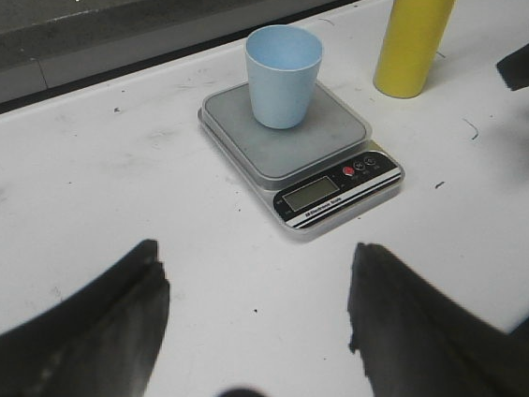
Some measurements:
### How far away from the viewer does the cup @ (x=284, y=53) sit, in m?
0.464 meters

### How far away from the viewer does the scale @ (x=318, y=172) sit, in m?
0.458 meters

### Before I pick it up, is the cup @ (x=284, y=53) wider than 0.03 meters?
yes

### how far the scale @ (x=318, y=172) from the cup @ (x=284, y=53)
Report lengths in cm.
12.4 centimeters

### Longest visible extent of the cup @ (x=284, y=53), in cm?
10.1 centimeters

